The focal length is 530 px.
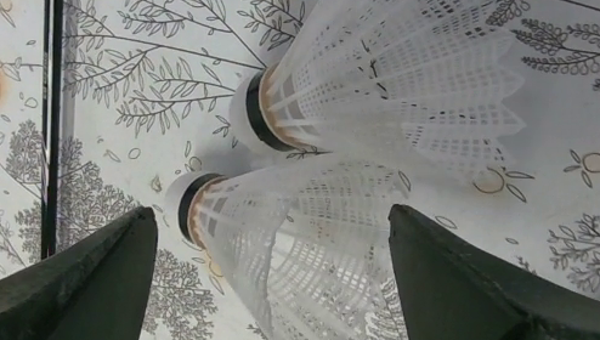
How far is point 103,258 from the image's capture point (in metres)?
0.101

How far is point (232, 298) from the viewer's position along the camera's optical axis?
216 millimetres

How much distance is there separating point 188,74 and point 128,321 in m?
0.097

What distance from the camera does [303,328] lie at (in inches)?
7.66

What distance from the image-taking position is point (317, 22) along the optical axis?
147 mm

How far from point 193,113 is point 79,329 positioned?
11.3cm

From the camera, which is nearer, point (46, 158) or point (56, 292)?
point (56, 292)

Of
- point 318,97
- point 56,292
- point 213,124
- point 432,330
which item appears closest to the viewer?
point 56,292

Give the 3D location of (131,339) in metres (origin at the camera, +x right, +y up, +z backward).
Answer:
(-0.039, -0.040, -0.122)

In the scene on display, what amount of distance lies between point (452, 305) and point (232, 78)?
113 millimetres

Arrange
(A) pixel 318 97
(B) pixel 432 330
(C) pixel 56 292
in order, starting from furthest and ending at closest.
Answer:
(A) pixel 318 97
(B) pixel 432 330
(C) pixel 56 292

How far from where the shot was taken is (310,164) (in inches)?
6.53

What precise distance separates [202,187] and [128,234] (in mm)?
60

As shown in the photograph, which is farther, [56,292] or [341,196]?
[341,196]

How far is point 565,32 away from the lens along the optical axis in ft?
0.443

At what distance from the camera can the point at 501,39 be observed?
0.142 meters

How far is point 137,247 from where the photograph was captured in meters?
0.125

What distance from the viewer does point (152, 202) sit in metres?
0.217

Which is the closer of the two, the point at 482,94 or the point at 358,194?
the point at 482,94

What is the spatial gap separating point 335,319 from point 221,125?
0.082 meters

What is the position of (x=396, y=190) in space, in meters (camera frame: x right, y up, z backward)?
(0.030, -0.006, -0.168)

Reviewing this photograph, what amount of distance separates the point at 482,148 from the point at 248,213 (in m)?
0.071

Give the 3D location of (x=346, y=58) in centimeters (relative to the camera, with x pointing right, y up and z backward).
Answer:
(1.3, 3.2, -14.9)
